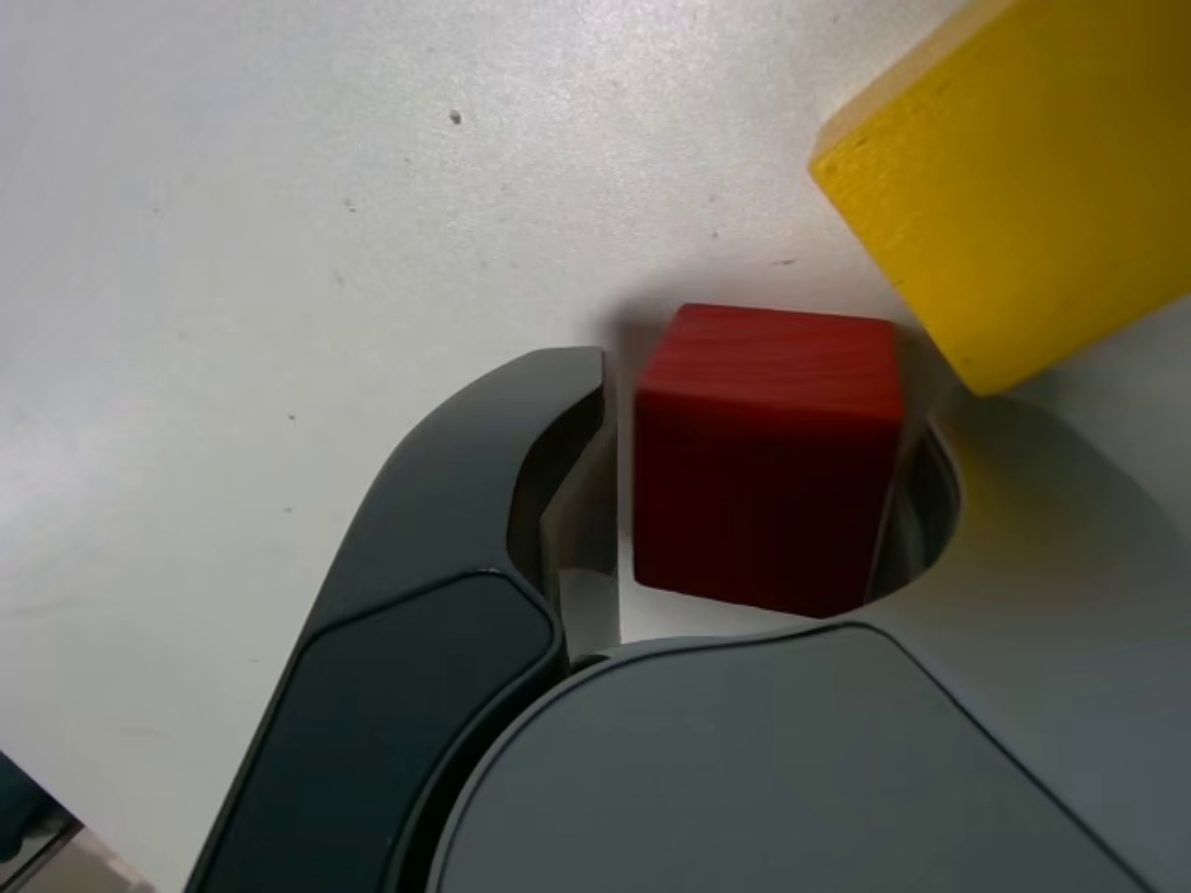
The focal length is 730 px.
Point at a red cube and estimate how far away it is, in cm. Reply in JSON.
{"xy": [763, 493], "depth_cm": 11.1}
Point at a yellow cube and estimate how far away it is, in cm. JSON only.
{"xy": [1043, 186], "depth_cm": 7.9}
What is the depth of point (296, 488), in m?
0.205
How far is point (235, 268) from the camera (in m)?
0.171
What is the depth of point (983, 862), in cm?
4.9
